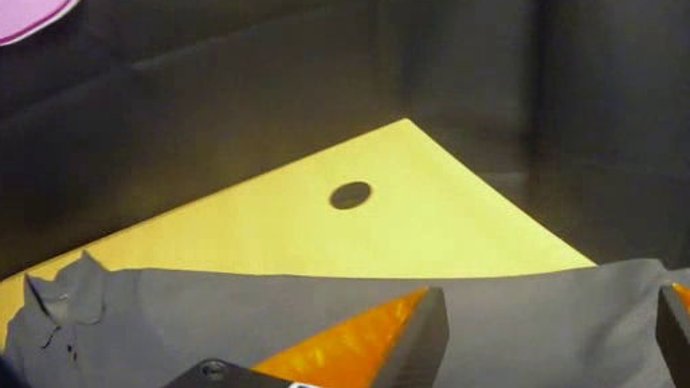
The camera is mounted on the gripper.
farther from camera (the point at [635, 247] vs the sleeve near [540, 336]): The point at [635, 247]
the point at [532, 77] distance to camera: 54.5cm
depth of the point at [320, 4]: 45.7cm
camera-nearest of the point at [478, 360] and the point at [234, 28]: The point at [478, 360]
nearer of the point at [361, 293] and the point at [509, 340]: The point at [509, 340]
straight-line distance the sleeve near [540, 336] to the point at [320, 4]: 43.4cm
